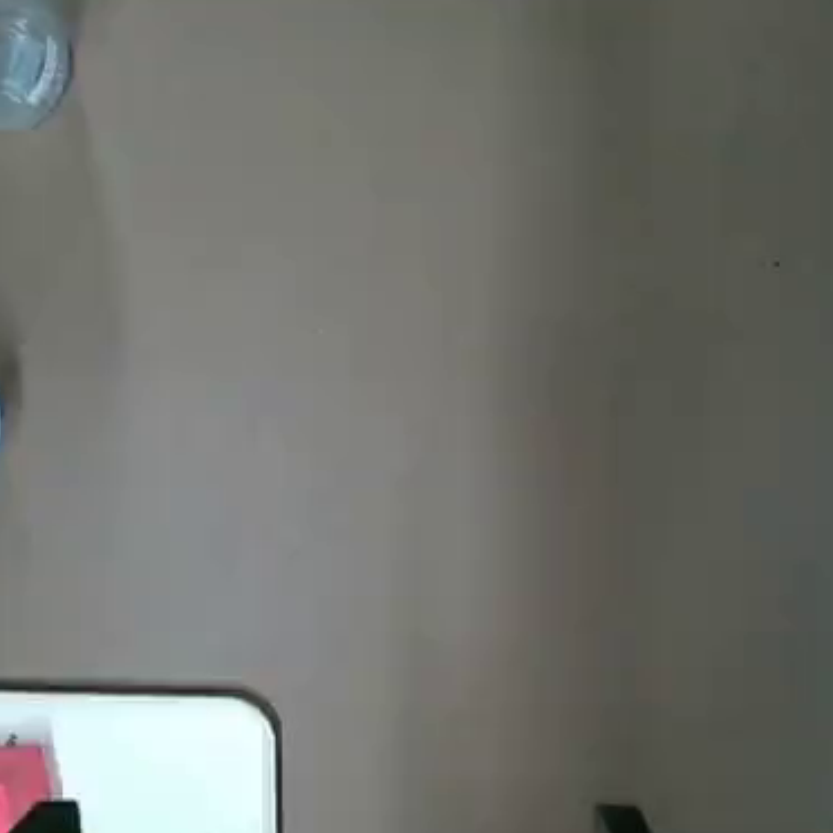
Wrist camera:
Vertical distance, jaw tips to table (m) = 0.438
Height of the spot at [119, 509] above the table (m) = 0.000
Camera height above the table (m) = 0.581
